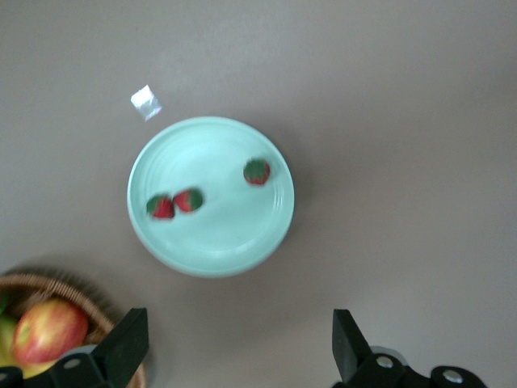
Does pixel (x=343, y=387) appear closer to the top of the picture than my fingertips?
No.
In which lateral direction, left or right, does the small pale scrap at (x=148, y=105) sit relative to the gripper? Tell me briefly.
I'm going with left.
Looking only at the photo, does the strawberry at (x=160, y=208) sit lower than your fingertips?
No.
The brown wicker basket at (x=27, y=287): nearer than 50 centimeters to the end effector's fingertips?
yes
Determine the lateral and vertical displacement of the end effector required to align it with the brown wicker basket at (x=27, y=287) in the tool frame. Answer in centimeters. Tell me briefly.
Go 28.2 centimeters to the left and 7.0 centimeters down.
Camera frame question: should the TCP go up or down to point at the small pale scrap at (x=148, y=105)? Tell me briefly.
Nudge it up.
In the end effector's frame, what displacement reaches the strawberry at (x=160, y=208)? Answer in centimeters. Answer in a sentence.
It's 11.0 centimeters to the left, 3.1 centimeters up and 21.1 centimeters forward.
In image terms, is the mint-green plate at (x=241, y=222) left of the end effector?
yes
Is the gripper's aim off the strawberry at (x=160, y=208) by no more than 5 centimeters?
no
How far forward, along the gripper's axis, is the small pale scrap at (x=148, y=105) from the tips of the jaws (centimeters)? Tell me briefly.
Roughly 21.2 centimeters ahead of the tips.
